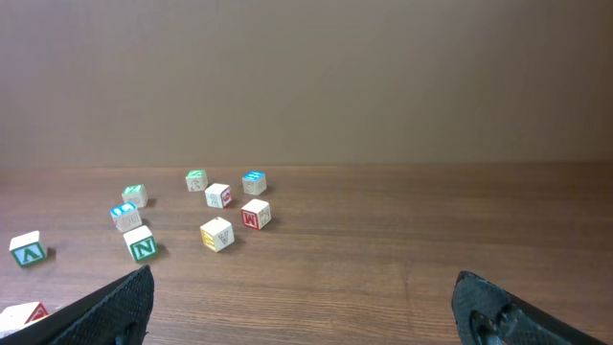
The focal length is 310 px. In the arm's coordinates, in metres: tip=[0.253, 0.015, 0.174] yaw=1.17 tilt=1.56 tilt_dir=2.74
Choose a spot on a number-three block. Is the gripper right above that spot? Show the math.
Number-three block: at (256, 210)
Where the gripper would land: below the picture
Error right in the picture ≈ -0.078 m
Error up in the picture ≈ 0.302 m
Picture right, in the arm's axes = (cos(yaw), sin(yaw)) = (cos(1.17), sin(1.17)) = (0.390, 0.921)
Picture up, in the arm's axes = (-sin(yaw), cos(yaw)) = (-0.921, 0.390)
Move = error right × picture right + error up × picture up = -0.078 × (0.390, 0.921) + 0.302 × (-0.921, 0.390) = (-0.309, 0.046) m
Target = tip + move = (0.253, 0.015) + (-0.309, 0.046) = (-0.056, 0.061) m
Length of the move = √((-0.309)² + 0.046²) = 0.312 m
Lined up (within 0.02 m)? 0.312 ≥ 0.02, so no
